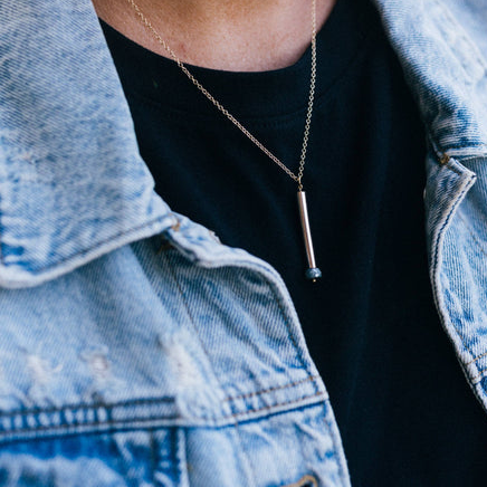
### How far away does the gold bar pendant at (307, 238) sit from the point where this was shot? Report lengths in m. No need to be exact.
0.51 m

### Estimate the camera's range to the point at (457, 53). Report lengths in m. No need to be exact.
0.58 m

### Distance of the point at (6, 353) from the lens? Report lengths in m. No need to be exact.
0.44 m

### Give me the range from the camera to the point at (244, 373). Report lengths in m. No need to be exact.
0.47 m

